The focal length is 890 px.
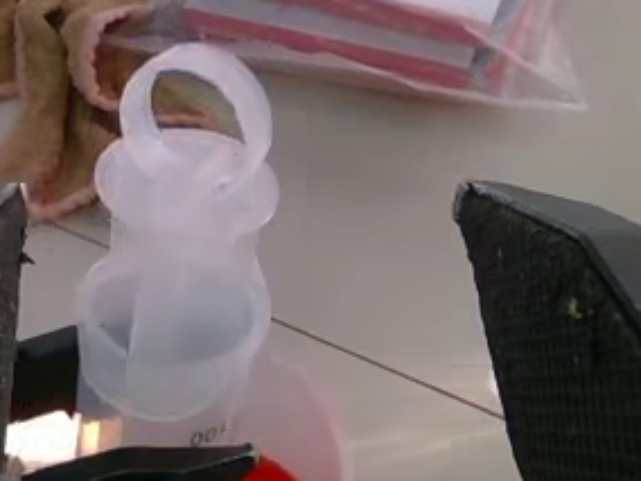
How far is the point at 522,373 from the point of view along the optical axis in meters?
0.092

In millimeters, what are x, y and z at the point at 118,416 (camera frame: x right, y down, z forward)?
(-44, 38, 193)

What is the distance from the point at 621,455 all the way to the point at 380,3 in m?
0.415

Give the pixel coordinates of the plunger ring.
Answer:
(195,118)

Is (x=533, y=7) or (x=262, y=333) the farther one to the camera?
(x=533, y=7)

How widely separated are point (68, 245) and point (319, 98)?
164 mm

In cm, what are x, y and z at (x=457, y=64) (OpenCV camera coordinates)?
(6.8, -8.9, 46.1)

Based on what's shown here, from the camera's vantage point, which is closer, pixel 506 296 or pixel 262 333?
pixel 506 296

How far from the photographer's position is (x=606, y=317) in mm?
76

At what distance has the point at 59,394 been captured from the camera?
0.713ft

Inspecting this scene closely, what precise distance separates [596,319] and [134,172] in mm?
107

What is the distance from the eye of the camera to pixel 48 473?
189mm

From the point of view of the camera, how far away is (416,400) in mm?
375

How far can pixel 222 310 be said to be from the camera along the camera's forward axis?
18.2cm

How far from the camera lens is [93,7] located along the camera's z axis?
0.493m

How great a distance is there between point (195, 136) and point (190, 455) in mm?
69

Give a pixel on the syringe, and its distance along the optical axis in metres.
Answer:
(177, 317), 0.179 metres

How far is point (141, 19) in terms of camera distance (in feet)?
1.627

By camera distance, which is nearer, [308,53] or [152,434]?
[152,434]
